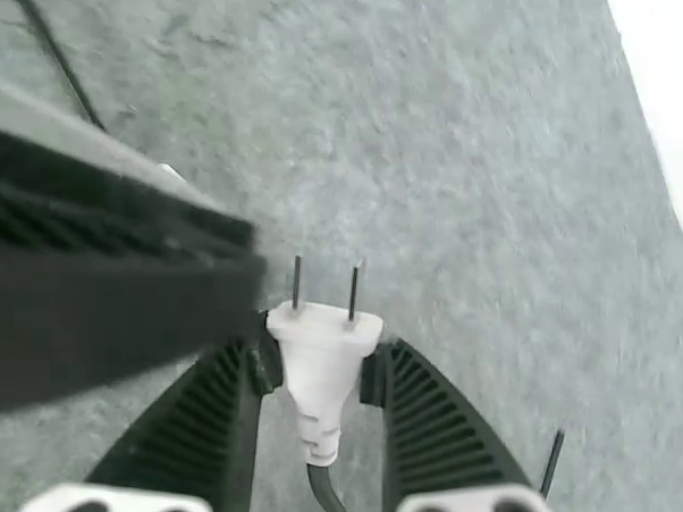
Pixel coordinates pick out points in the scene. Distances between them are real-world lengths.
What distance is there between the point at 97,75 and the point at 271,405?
0.171m

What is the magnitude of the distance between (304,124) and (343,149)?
0.024m

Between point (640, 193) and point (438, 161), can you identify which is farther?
point (640, 193)

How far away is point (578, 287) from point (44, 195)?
34.0 cm

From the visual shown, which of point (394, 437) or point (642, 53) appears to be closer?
point (394, 437)

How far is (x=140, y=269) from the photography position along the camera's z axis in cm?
7.0

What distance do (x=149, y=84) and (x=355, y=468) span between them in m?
0.215

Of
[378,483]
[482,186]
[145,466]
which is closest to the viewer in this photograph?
[145,466]

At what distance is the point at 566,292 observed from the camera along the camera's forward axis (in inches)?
13.42

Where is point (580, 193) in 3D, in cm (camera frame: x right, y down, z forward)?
(16.4, -4.3, 34.9)

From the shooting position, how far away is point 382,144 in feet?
0.932

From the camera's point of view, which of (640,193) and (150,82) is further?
(640,193)

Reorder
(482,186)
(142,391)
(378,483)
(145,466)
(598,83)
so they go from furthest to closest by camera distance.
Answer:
1. (598,83)
2. (482,186)
3. (378,483)
4. (142,391)
5. (145,466)

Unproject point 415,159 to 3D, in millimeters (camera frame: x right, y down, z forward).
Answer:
(43, -55, 293)

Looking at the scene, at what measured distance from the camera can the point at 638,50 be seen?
376 mm

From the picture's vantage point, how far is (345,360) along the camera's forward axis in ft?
0.395

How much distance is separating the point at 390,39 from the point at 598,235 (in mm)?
198

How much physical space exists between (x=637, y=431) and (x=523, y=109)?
245 millimetres

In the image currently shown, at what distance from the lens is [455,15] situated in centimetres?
30.7

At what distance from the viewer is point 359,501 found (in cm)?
27.0

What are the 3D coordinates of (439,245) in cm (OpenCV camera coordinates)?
(5.7, -0.6, 29.8)

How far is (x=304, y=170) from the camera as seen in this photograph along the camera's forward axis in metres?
0.264

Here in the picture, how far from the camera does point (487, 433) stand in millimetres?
93
